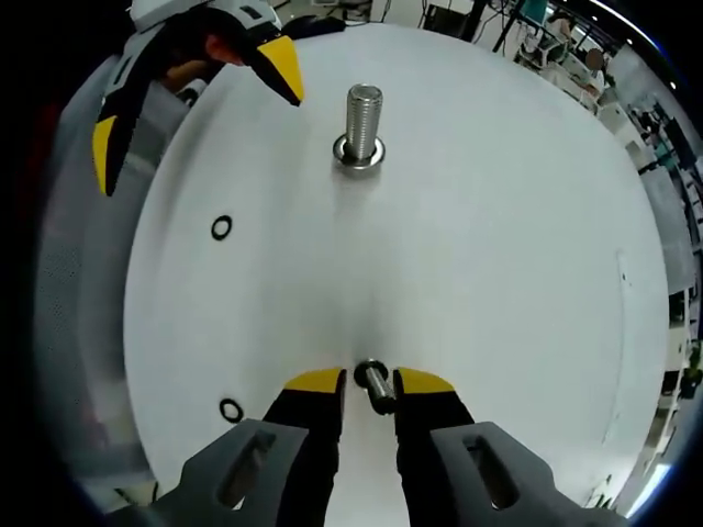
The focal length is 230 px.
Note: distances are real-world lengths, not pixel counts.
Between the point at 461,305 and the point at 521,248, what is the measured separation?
0.076 meters

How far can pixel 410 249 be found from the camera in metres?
0.149

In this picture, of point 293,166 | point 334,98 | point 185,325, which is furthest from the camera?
point 334,98

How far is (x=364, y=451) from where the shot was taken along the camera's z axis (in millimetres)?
119

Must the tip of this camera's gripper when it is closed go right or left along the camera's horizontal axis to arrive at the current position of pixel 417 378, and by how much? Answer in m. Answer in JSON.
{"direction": "right", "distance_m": 0.021}

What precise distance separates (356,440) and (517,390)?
127 millimetres

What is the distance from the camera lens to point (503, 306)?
145 mm

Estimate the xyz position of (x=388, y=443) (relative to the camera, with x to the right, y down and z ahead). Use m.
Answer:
(0.019, 0.114, 0.121)

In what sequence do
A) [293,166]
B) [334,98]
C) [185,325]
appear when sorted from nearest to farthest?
[185,325] → [293,166] → [334,98]

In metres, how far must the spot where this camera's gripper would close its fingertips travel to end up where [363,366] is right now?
0.007

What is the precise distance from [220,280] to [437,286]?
145 millimetres

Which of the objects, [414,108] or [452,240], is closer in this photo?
[452,240]

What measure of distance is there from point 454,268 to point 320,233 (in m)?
0.092

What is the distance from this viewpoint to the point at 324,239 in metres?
0.147

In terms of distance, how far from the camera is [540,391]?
0.432 ft

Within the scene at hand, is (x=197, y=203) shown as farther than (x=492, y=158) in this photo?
No

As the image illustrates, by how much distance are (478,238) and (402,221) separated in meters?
0.059

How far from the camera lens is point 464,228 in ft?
0.511

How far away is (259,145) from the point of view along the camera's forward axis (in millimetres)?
162

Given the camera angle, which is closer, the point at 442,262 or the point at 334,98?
the point at 442,262

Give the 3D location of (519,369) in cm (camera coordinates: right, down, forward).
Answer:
(12.2, 7.7, 13.6)

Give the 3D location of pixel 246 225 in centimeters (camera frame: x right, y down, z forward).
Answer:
(-7.8, -3.0, 14.7)

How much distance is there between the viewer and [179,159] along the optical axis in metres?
0.158

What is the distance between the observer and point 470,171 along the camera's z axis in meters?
0.168

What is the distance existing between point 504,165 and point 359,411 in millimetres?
238

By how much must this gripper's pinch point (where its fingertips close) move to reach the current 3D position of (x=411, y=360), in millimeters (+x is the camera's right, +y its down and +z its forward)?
(28, -5, 9)

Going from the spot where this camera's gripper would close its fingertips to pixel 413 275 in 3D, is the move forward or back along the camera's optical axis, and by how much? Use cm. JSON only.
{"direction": "forward", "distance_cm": 2.1}
